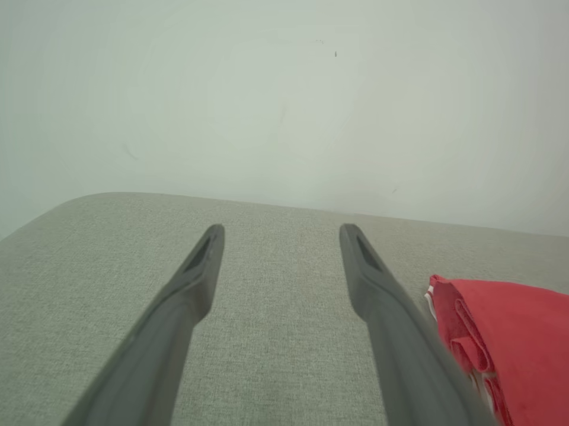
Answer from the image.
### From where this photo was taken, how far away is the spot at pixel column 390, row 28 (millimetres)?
Relative to the camera, the spot at pixel column 390, row 28 sits at a depth of 527 millimetres.

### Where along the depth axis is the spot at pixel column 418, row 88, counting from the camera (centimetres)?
The spot at pixel column 418, row 88 has a depth from the camera of 56.7 centimetres.

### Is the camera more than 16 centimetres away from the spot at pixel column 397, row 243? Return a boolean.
true

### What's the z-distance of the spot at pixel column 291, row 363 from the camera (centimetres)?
The spot at pixel column 291, row 363 is at a depth of 21.6 centimetres.

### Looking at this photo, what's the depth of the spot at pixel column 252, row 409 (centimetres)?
Looking through the camera, the spot at pixel column 252, row 409 is about 18.6 centimetres away.

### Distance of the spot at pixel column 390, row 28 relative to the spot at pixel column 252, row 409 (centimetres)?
The spot at pixel column 252, row 409 and the spot at pixel column 390, row 28 sit about 61.6 centimetres from each other.

